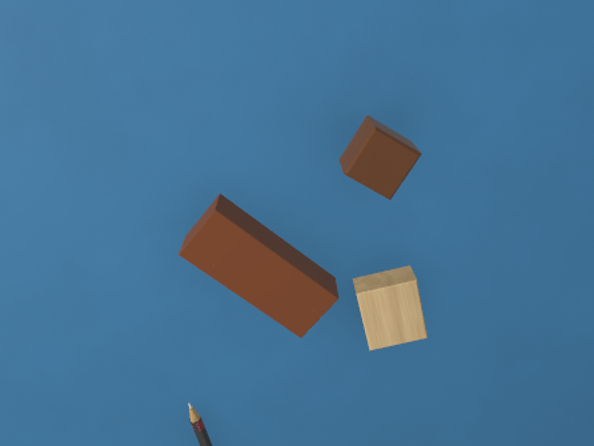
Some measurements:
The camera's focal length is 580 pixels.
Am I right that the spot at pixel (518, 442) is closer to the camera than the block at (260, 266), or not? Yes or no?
no
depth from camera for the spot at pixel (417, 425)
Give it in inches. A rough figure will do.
It's 14 inches away.
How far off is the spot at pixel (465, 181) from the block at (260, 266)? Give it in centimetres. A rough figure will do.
Estimated: 12 centimetres.
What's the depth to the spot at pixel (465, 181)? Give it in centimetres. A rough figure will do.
Estimated at 30 centimetres.
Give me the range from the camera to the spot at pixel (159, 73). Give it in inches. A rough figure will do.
11 inches, roughly.
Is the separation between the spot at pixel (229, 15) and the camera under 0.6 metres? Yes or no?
yes
